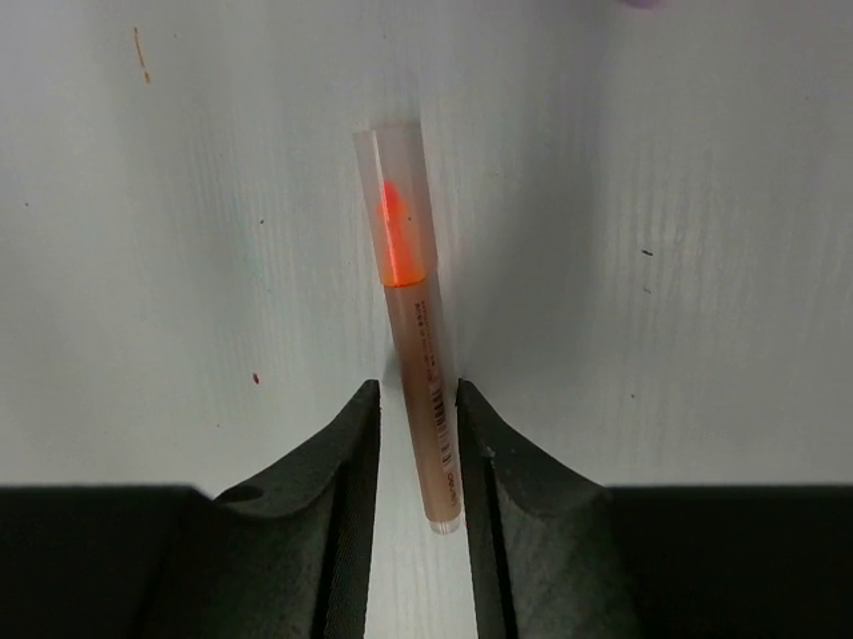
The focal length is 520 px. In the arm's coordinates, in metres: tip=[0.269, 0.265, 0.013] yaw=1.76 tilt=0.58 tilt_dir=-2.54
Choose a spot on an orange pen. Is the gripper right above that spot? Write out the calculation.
Orange pen: pixel (416, 333)
Spot straight below the gripper: (417, 393)
Error right in the image ≈ 0.001 m
Error up in the image ≈ 0.019 m
Image right, in the arm's axes = (cos(yaw), sin(yaw)) = (cos(1.76), sin(1.76)) = (-0.188, 0.982)
Image up, in the arm's axes = (-sin(yaw), cos(yaw)) = (-0.982, -0.188)
Move = error right · image right + error up · image up = 0.001 · (-0.188, 0.982) + 0.019 · (-0.982, -0.188) = (-0.019, -0.003) m
Goal = tip + move = (0.269, 0.265) + (-0.019, -0.003) = (0.250, 0.262) m
Distance to move = √((-0.019)² + (-0.003)²) = 0.019 m
Lined up (within 0.02 m)? 0.019 < 0.02, so yes
